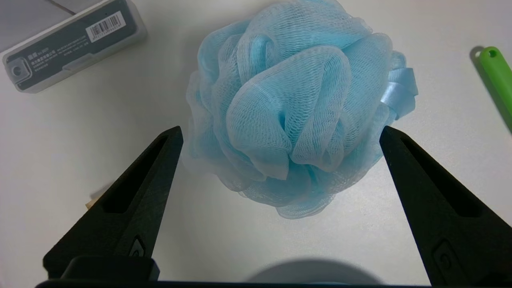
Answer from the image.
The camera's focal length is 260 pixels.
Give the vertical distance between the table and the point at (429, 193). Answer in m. About 0.153 m
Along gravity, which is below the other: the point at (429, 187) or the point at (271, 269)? The point at (271, 269)
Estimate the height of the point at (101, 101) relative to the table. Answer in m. About 0.000 m
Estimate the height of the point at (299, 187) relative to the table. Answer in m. About 0.083 m
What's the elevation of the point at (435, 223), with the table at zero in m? About 0.157 m
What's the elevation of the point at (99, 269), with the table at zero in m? About 0.185 m
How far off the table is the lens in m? About 0.236 m
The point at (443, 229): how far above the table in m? About 0.161 m
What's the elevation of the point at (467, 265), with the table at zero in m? About 0.171 m
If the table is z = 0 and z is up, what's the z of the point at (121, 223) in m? About 0.170 m
